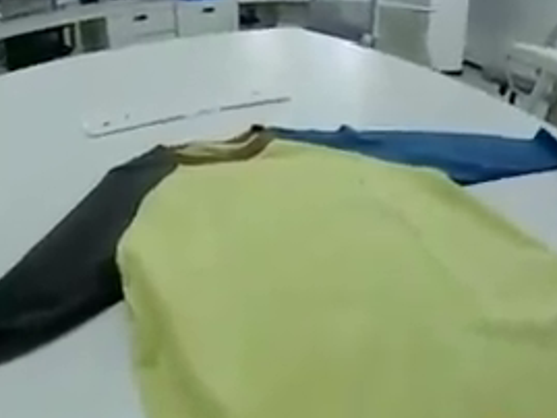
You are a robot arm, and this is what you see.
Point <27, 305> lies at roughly 0.241 metres from the camera.
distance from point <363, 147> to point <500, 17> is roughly 5.114 metres
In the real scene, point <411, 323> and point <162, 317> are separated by 0.156 metres, point to point.
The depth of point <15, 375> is 0.204 metres.
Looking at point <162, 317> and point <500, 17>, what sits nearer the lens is point <162, 317>.
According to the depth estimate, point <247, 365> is 0.227 metres from the camera.
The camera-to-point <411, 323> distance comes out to 0.264 metres.
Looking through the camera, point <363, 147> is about 0.488 metres away.
